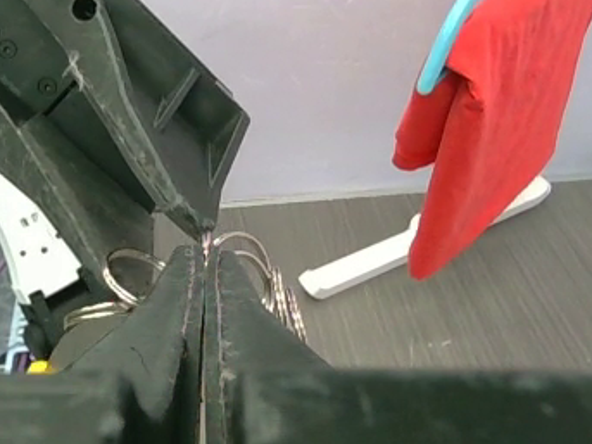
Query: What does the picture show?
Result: A dark gripper with metal rings near it is seen in front of red fabric, a light blue curved piece and a long white object on a grey wood-look surface.
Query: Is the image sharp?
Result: No, the image is rather soft, and the dark area along the bottom edge is blurry.
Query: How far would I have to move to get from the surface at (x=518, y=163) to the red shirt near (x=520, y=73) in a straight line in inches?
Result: Estimated: 4.9 inches.
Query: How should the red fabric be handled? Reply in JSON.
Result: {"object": "red fabric", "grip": "gentle pinch on a fold", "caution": "avoid snagging or pulling hard"}
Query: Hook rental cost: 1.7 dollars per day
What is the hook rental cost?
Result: The hook rental cost is 1.7 dollars per day.
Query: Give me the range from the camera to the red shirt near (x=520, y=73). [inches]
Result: 22.1 inches from the camera.
